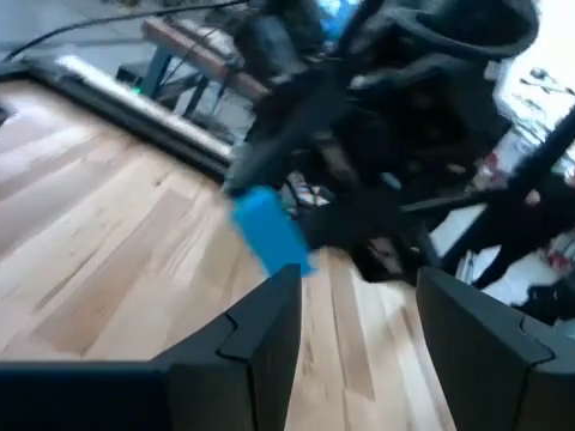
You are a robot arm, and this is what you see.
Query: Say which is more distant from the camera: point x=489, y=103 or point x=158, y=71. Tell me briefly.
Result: It would be point x=158, y=71.
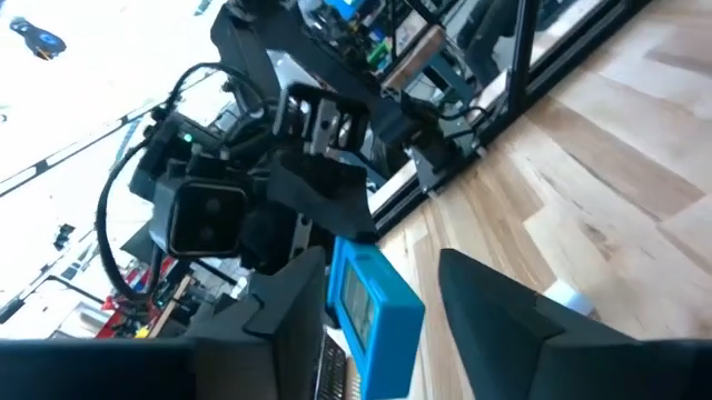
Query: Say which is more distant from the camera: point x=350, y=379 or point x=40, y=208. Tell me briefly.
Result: It would be point x=40, y=208.
